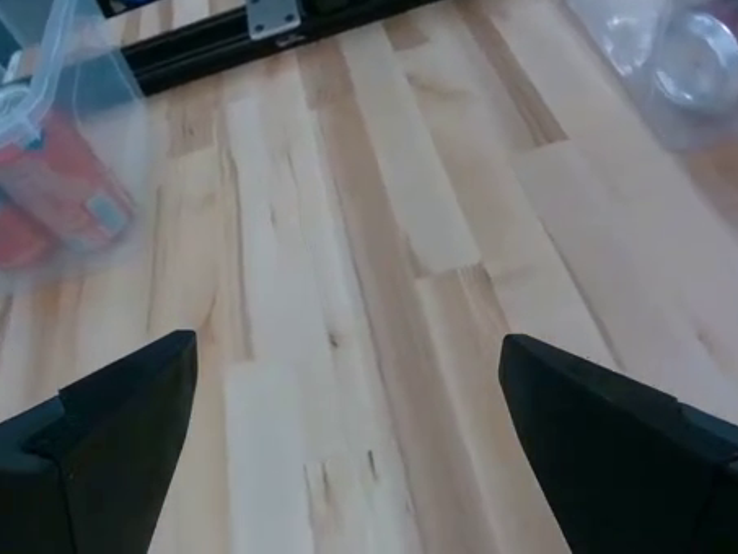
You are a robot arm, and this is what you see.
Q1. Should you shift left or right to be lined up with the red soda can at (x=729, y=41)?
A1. The red soda can at (x=729, y=41) is positioned to the gripper's right.

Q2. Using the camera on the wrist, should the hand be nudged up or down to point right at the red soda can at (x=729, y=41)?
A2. Judging by the wrist camera, the tool tip reaches alignment with the red soda can at (x=729, y=41) by moving up.

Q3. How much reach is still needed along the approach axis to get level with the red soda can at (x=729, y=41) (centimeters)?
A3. Ignoring sideways offset, the red soda can at (x=729, y=41) is ahead of the fingertips along the gripper's axis by 30.5 cm.

